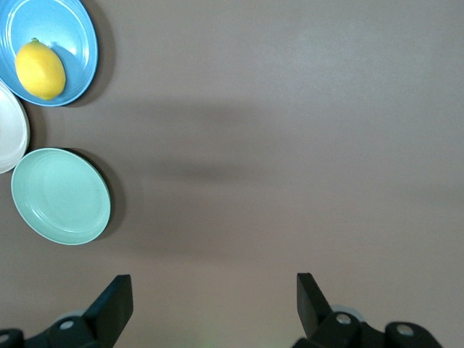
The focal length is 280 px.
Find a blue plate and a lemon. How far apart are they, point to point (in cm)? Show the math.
Blue plate: at (75, 32), depth ≈ 45.5 cm
Lemon: at (40, 69), depth ≈ 42.5 cm
Gap in the image plane ≈ 8.2 cm
Depth gap = 45.5 - 42.5 = 3.0 cm
Straight-line distance = √(gap in the image plane² + depth gap²) = √(8.2² + 3.0²) = 8.7 cm
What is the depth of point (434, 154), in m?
0.454
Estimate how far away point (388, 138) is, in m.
0.454
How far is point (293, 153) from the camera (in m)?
0.480
